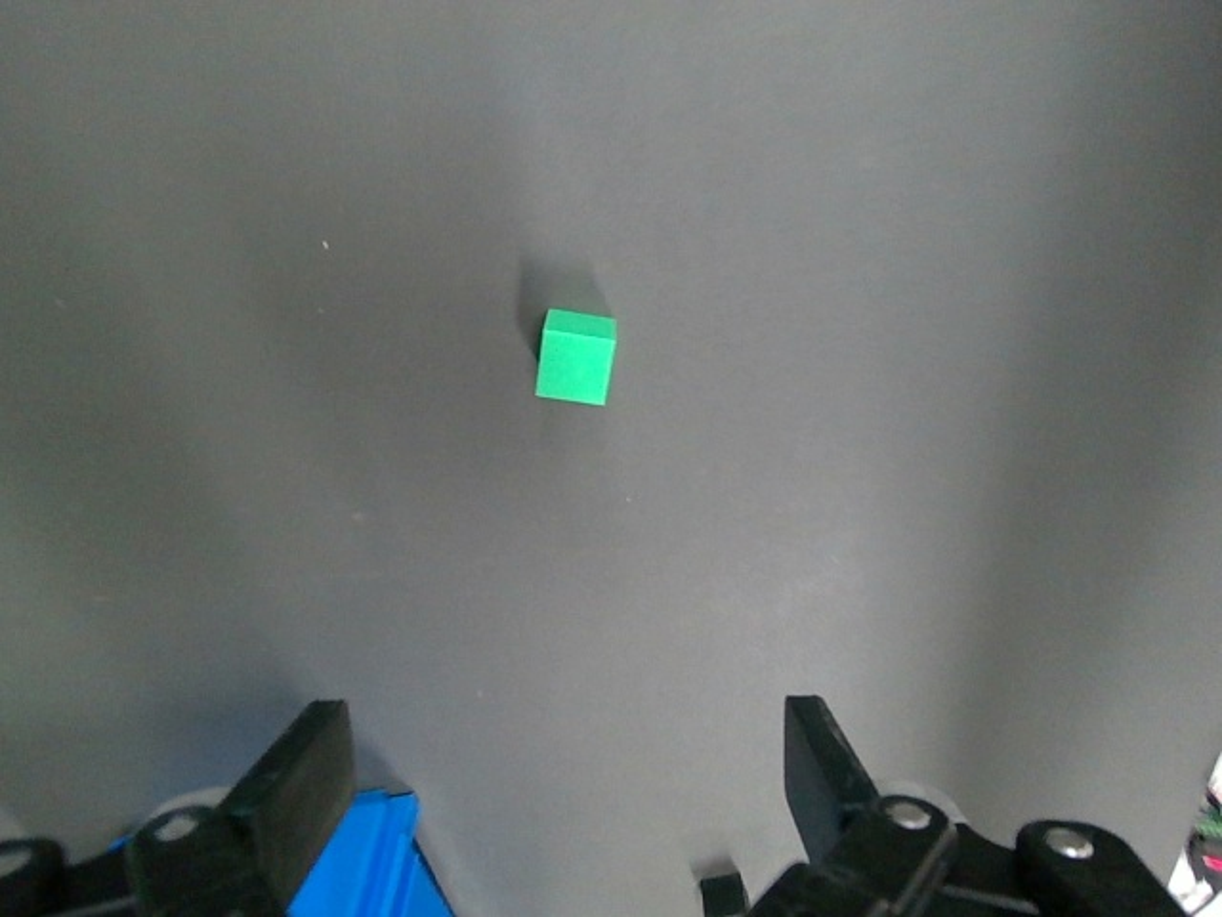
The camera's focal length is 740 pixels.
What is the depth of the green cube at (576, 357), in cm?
37.9
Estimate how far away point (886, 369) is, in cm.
40.2
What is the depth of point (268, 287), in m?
0.377
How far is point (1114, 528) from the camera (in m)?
0.454
